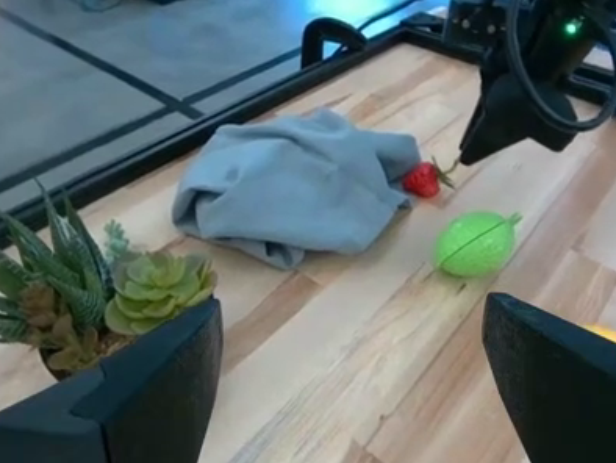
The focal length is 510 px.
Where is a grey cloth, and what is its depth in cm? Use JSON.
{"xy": [290, 191], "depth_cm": 41.3}
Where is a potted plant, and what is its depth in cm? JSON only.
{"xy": [85, 297], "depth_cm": 27.0}
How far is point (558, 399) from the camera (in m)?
0.078
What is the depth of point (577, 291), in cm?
40.7
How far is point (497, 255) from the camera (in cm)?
38.8
